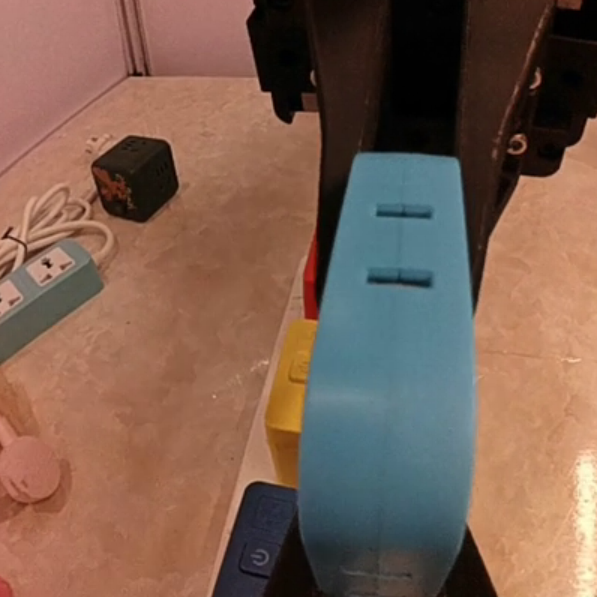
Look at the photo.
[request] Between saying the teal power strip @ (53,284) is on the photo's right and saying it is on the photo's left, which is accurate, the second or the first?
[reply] the second
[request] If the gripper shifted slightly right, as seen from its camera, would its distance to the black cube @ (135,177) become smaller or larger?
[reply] larger
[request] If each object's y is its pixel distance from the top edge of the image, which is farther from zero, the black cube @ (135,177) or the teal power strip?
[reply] the teal power strip
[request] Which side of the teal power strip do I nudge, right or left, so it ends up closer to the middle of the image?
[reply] left
